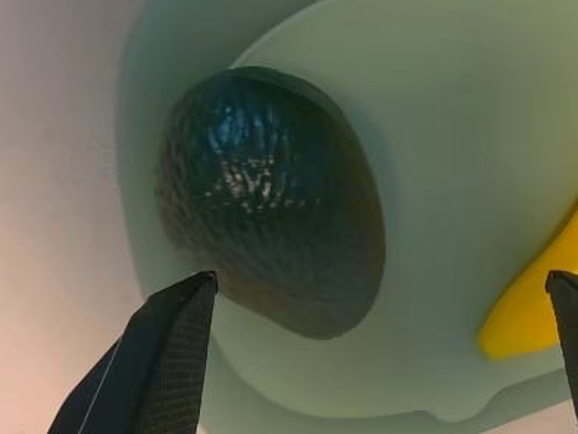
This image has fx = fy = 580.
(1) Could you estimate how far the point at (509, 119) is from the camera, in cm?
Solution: The camera is separated from the point at (509, 119) by 20.2 cm.
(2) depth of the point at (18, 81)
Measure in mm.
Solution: The distance between the lens and the point at (18, 81) is 167 mm.
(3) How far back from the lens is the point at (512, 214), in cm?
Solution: The range from the camera to the point at (512, 214) is 21.4 cm.
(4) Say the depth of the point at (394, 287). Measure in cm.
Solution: From where the picture was taken, the point at (394, 287) is about 21.1 cm away.
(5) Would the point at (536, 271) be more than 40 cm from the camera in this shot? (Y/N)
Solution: N
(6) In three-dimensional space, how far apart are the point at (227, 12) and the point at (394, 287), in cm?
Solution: Taking depth into account, the point at (227, 12) and the point at (394, 287) are 10.9 cm apart.
